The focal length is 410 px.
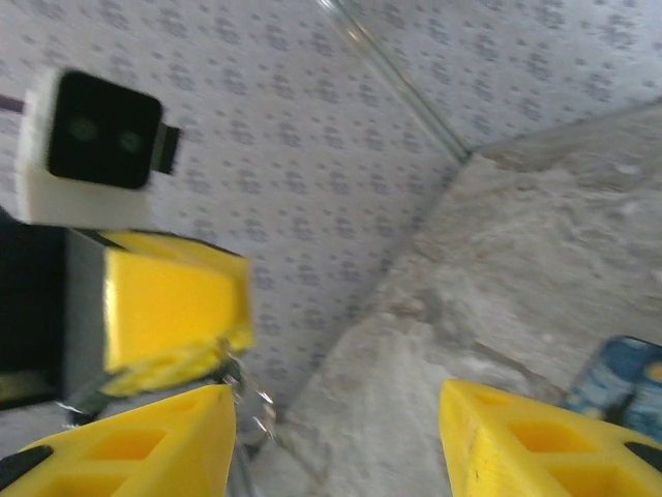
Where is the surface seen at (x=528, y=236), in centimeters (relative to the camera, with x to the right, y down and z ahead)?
(25.5, -1.6, 52.4)

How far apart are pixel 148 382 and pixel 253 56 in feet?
2.307

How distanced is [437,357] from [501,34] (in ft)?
1.581

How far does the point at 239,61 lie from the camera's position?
0.705 metres

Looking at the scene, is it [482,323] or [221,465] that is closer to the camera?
[221,465]

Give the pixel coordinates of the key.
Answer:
[240,398]

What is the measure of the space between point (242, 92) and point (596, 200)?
1.870 ft

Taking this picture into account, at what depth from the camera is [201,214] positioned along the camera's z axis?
69.3 cm

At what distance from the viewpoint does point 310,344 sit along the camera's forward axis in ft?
2.552

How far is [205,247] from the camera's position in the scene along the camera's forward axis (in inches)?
5.89

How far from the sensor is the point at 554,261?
0.463 meters

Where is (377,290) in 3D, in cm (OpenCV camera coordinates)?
(8.1, 7.5, 73.2)

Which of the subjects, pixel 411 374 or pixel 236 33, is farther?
pixel 236 33

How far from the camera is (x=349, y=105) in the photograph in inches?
30.89

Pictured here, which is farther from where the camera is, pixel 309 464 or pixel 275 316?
pixel 275 316

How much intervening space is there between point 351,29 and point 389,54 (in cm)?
8.6

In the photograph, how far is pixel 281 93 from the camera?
736mm

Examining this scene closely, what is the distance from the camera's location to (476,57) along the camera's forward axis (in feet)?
2.174
